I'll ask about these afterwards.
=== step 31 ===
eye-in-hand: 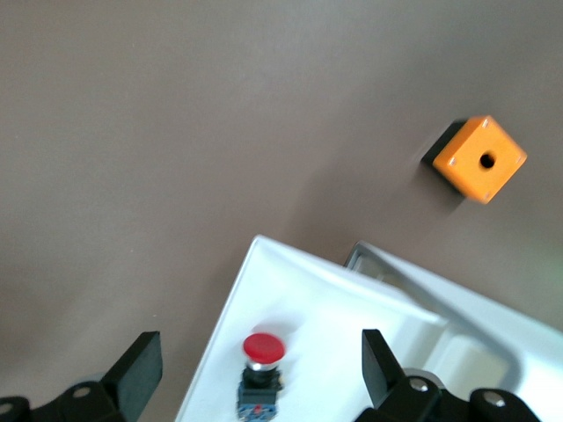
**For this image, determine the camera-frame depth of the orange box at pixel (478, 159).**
Seen from the camera, the orange box at pixel (478, 159) lies at a depth of 40.3cm.

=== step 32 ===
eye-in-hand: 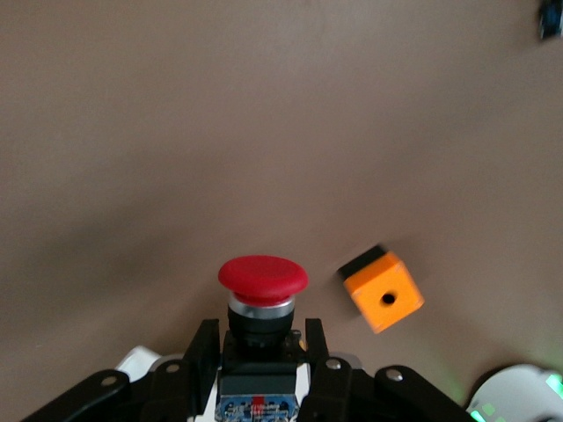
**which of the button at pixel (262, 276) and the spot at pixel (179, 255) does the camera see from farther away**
As for the button at pixel (262, 276) and the spot at pixel (179, 255), the farther away is the spot at pixel (179, 255).

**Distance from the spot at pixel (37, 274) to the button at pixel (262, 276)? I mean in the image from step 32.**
A straight line from the button at pixel (262, 276) to the spot at pixel (37, 274) would be 41.5cm long.

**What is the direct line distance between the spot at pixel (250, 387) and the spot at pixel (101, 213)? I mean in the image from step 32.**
Measured point to point, the spot at pixel (250, 387) and the spot at pixel (101, 213) are 35.1cm apart.

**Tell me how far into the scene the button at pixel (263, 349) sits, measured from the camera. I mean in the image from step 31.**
The button at pixel (263, 349) lies at roughly 29.6cm from the camera.

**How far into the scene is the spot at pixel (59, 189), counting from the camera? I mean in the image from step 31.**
Along the camera's viewing axis, the spot at pixel (59, 189) is 41.5cm out.

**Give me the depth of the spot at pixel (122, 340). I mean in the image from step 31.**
The range from the camera to the spot at pixel (122, 340) is 46.4cm.

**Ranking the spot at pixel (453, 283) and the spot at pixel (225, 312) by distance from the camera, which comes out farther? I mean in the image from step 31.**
Of the spot at pixel (453, 283) and the spot at pixel (225, 312), the more remote from the camera is the spot at pixel (453, 283).

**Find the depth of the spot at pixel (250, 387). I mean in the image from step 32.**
From the look of it, the spot at pixel (250, 387) is 13.2cm from the camera.

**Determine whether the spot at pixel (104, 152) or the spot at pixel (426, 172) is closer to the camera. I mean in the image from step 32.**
In the depth comparison of the spot at pixel (104, 152) and the spot at pixel (426, 172), the closer one is the spot at pixel (104, 152).

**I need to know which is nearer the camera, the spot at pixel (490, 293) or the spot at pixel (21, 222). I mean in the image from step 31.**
Between the spot at pixel (490, 293) and the spot at pixel (21, 222), the one that comes first in depth is the spot at pixel (21, 222).

